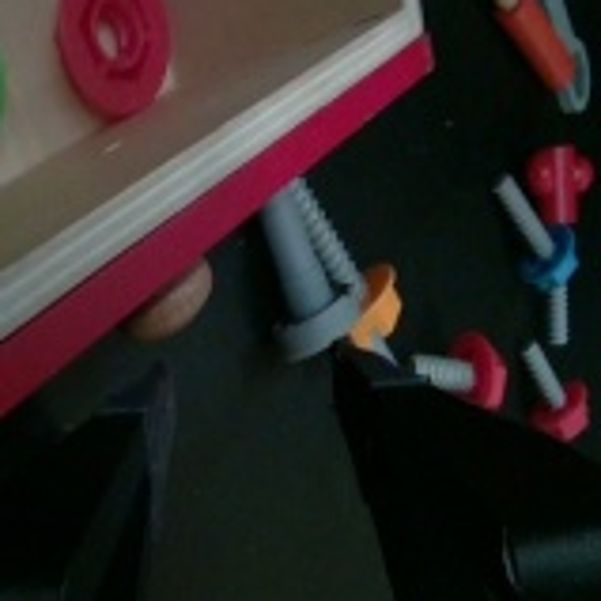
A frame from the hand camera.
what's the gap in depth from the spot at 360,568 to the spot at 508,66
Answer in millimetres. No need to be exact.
94 mm
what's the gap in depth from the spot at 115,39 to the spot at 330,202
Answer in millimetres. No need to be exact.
86 mm
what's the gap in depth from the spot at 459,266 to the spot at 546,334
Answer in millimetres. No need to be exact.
76 mm
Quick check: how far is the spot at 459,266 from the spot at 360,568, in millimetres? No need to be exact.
136 mm
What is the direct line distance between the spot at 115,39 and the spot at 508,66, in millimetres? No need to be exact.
274 mm
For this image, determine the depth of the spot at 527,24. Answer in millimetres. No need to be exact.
366 mm
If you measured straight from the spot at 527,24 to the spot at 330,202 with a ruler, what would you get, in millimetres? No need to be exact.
185 mm
